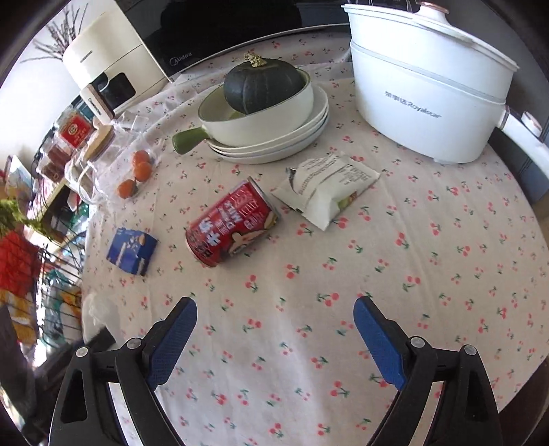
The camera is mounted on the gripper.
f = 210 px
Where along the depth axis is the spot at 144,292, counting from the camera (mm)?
231 mm
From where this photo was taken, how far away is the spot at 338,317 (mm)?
163 mm
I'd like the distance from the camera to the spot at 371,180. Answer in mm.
204 mm
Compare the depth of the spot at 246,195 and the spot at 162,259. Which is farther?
the spot at 162,259
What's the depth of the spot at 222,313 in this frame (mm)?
198 mm
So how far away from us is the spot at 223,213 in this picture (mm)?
179 mm
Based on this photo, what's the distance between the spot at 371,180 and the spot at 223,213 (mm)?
156 mm
